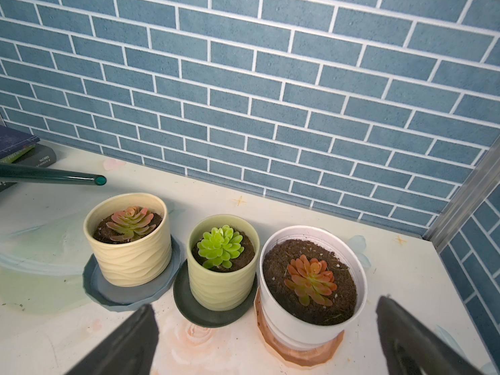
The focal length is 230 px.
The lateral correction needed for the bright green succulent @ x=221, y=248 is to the left.
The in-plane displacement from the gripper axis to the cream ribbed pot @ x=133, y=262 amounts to 0.178 m left and 0.144 m down.
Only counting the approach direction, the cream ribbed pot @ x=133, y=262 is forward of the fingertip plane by 0.168 m.
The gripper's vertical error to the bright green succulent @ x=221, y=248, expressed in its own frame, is 0.132 m down.
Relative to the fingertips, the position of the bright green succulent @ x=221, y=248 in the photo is higher.
